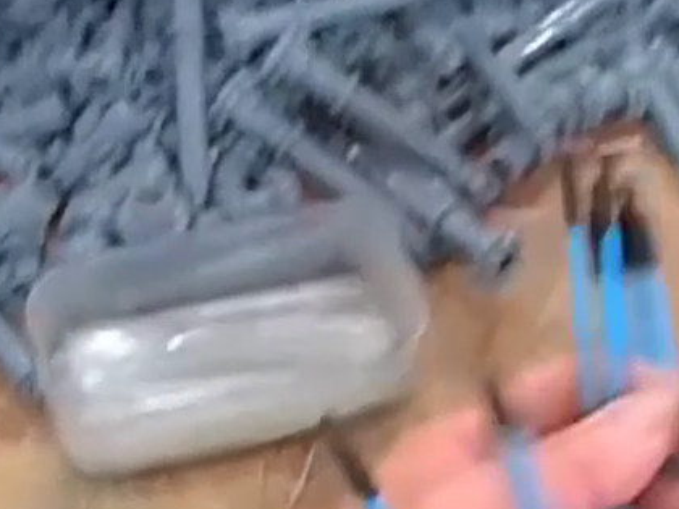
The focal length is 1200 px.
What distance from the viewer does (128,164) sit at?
16.47 inches

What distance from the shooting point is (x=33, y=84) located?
1.414ft

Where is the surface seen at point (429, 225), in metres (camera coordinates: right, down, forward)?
(0.030, -0.010, 0.420)

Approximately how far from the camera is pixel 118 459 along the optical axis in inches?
14.67

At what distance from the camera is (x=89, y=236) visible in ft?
1.342

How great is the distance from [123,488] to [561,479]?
0.162m

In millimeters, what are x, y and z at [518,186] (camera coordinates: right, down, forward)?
(62, -23, 434)

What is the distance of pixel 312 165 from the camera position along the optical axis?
0.430m

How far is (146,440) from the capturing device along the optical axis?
0.378 m

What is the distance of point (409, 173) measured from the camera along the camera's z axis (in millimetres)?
447

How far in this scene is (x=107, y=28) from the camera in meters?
0.456

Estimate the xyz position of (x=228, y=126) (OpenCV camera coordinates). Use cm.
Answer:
(-4.0, -4.6, 43.3)

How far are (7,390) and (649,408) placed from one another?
0.701ft

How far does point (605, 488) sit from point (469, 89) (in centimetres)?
24.0

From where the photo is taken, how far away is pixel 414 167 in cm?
44.5
